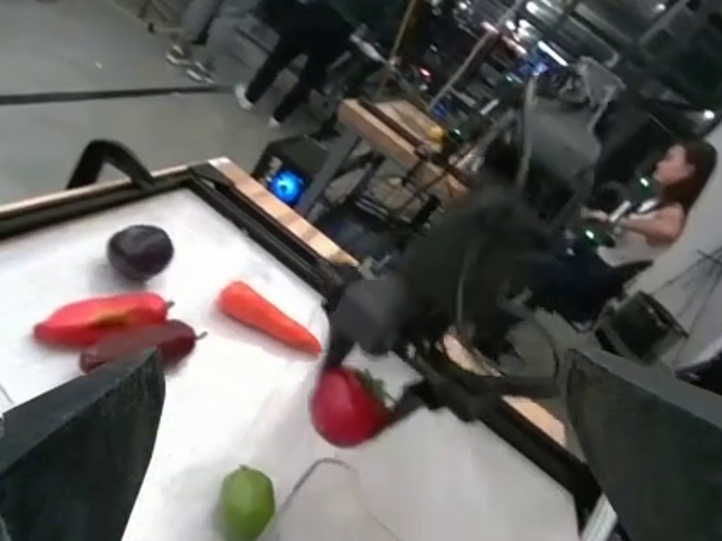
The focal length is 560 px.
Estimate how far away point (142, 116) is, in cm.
330.5
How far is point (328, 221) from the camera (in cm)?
292.0
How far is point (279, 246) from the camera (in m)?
0.854
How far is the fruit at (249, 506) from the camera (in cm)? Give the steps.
Real size ≈ 4.4 cm
Edges: (219, 506), (275, 506)
Size in pixels = 275 - 219 = 56 px
Depth = focal length · real size / size in pixels = 560 · 4.4 / 56 = 44.0 cm
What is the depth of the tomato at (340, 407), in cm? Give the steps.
Real size ≈ 5.9 cm
Edges: (311, 407), (386, 407)
Size in pixels = 386 - 311 = 75 px
Depth = focal length · real size / size in pixels = 560 · 5.9 / 75 = 44.1 cm
